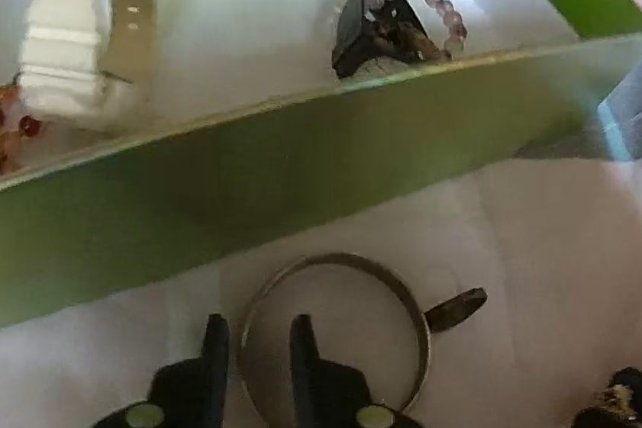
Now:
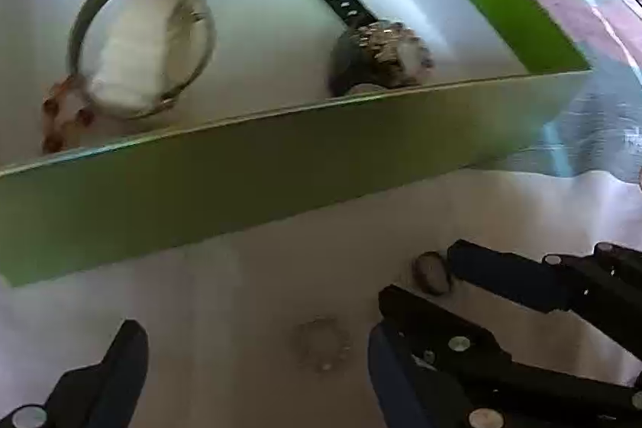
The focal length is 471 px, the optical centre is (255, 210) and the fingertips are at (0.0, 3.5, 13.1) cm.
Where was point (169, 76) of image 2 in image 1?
[107, 71]
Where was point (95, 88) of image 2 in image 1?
[24, 93]
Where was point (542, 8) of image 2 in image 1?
out of view
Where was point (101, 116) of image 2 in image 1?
[46, 124]
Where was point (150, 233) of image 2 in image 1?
[110, 269]
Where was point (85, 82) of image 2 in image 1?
[18, 85]
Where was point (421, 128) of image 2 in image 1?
[451, 121]
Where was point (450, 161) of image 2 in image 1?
[488, 151]
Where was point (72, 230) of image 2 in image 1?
[9, 276]
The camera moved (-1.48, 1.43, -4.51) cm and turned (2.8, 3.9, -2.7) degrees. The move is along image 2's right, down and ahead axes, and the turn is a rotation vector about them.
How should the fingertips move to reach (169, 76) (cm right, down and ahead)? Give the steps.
In image 1: (107, 71)
Lens distortion: large, but it mostly cancels out here
With the camera's turn undone = (107, 71) rotated by (-2.8, -3.9, 2.7) degrees = (80, 85)
Shift in x = 80 - 169 = -89 px
Pixels from centre = 80 - 255 = -175 px
Depth = (focal length × move right - pixels from centre × move ahead) / shift = (471 × (-1.48) - (-175) × (-4.51)) / (-89) = (-697.08 - 789.25) / (-89) = -1486.33 / (-89) = 16.7 cm
Right of the camera ≈ -3.2 cm
Down from the camera ≈ -4.9 cm
From the fingertips = (right, down, depth) - fingertips = (-3.2, -4.9, 16.7) - (0.0, 3.5, 13.1) = (-3.2, -8.4, 3.6) cm
Would the fingertips close on that exact spot? no
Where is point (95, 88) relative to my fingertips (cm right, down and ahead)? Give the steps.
In image 1: (24, 93)
Lens distortion: too large to triangulate
Depth ≈ 16.6 cm
Right of the camera ≈ -6.0 cm
Down from the camera ≈ -4.6 cm
From the fingertips = (right, down, depth) - fingertips = (-6.0, -4.6, 16.6) - (0.0, 3.5, 13.1) = (-6.0, -8.1, 3.5) cm
Would the fingertips close on that exact spot? no
